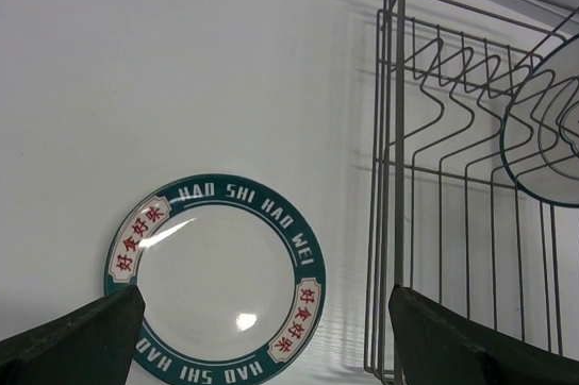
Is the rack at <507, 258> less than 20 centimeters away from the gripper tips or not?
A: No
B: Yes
A
